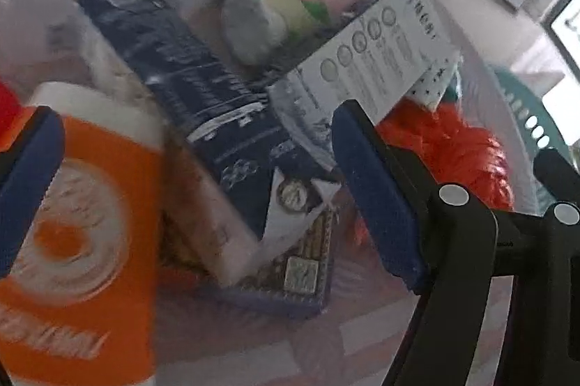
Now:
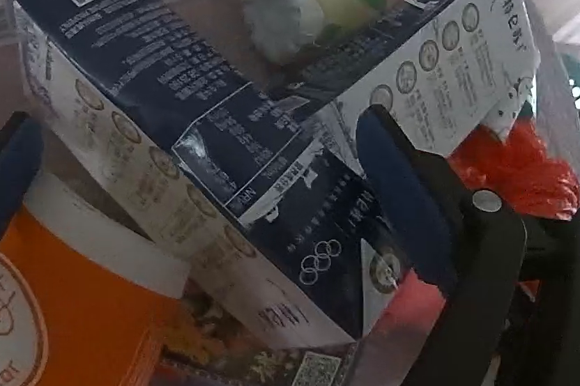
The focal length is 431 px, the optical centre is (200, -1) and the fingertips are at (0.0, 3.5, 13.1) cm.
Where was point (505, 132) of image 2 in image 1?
[433, 106]
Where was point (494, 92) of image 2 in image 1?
[415, 69]
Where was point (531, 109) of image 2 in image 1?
[456, 94]
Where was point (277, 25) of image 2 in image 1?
[251, 36]
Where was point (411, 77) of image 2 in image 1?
[348, 55]
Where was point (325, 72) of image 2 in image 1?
[288, 60]
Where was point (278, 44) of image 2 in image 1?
[254, 50]
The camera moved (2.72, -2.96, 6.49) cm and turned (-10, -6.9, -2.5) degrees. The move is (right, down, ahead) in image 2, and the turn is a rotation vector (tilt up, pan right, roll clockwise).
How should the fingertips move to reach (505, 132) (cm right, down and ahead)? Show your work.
Match in image 1: (433, 106)
Lens distortion: too large to triangulate
Depth by eye ≈ 15.5 cm
Right of the camera ≈ 14.1 cm
Down from the camera ≈ 6.1 cm
From the fingertips = (right, down, depth) - fingertips = (14.1, 6.1, 15.5) - (0.0, 3.5, 13.1) = (14.1, 2.6, 2.4) cm
If I closed now, would that point be between the fingertips? no
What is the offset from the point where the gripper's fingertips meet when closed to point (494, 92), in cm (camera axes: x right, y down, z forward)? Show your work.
Match in image 1: (415, 69)
Lens distortion: too large to triangulate
Depth by eye ≈ 14.3 cm
Right of the camera ≈ 12.0 cm
Down from the camera ≈ 3.8 cm
From the fingertips = (right, down, depth) - fingertips = (12.0, 3.8, 14.3) - (0.0, 3.5, 13.1) = (12.0, 0.3, 1.2) cm
If I closed now, would that point be between the fingertips? no
